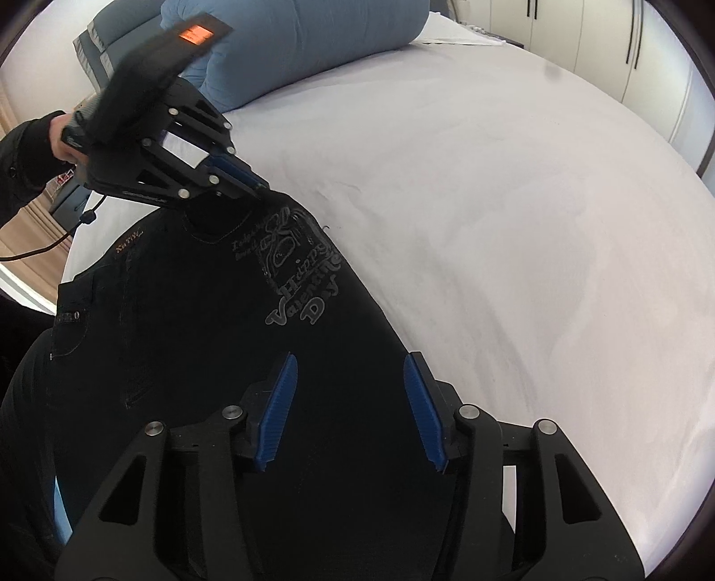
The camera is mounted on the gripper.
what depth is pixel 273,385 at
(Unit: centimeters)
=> About 9.5 cm
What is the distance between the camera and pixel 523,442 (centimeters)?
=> About 6.6 cm
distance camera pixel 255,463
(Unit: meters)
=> About 0.064 m
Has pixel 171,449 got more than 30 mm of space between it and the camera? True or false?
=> True
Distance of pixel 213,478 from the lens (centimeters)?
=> About 5.1 cm
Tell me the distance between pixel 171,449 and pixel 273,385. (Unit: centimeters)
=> About 4.5 cm
